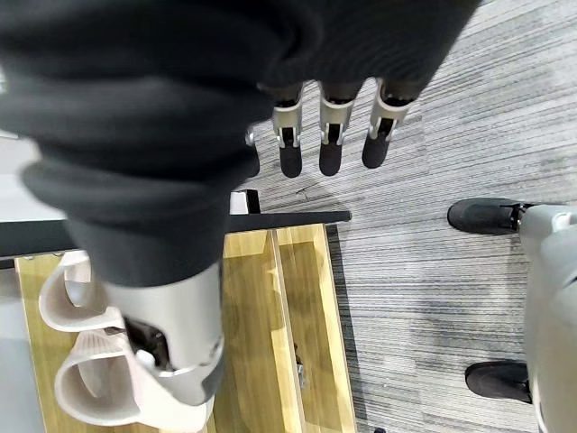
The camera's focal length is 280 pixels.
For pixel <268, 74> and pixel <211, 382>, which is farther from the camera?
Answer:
pixel <211, 382>
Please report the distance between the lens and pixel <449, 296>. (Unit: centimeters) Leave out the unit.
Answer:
55.6
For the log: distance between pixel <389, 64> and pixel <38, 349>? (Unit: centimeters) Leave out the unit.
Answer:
42.8
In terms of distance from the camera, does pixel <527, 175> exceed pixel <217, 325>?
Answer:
Yes
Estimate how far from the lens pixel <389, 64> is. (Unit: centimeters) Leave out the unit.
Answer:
7.1
